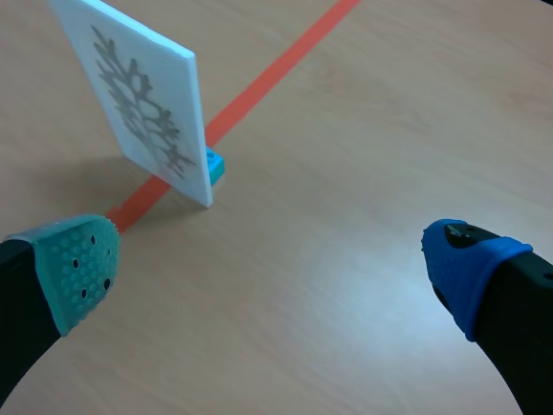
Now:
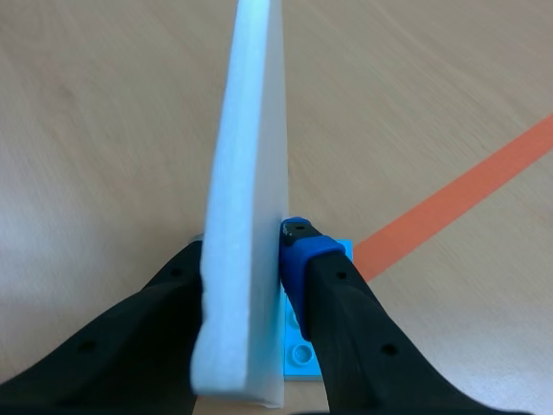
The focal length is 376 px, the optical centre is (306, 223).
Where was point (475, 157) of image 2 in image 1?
[258, 70]
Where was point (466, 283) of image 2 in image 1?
[262, 142]
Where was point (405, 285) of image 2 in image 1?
[226, 152]
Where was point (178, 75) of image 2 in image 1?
[31, 58]
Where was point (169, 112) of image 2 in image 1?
[35, 87]
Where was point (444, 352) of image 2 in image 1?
[255, 179]
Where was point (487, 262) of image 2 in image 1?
[273, 128]
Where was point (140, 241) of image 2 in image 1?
[47, 172]
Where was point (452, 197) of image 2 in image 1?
[247, 97]
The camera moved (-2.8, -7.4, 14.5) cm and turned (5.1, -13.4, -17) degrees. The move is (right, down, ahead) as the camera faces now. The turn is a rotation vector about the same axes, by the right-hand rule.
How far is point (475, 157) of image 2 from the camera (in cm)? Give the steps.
Match in image 1: (258, 70)
Lens distortion: small
With the camera's turn undone = (258, 70) rotated by (-5.1, 13.4, 17) degrees = (386, 112)
Parallax in x = 386 − 475 = -89 px
Pixels from centre = 386 − 306 = 80 px
Depth = (focal length × move right − pixels from centre × move ahead) / parallax = (376 × (-2.8) − 80 × 14.5) / (-89) = (-1052.8 − 1160) / (-89) = -2212.8 / (-89) = 24.9 cm
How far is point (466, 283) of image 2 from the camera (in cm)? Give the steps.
Match in image 1: (262, 142)
Lens distortion: small
With the camera's turn undone = (262, 142) rotated by (-5.1, 13.4, 17) degrees = (370, 179)
Parallax in y = 179 − 283 = -104 px
Pixels from centre = 179 − 223 = -44 px
Depth = (focal length × move down − pixels from centre × move ahead) / parallax = (376 × (-7.4) − (-44) × 14.5) / (-104) = (-2782.4 − (-638)) / (-104) = -2144.4 / (-104) = 20.6 cm
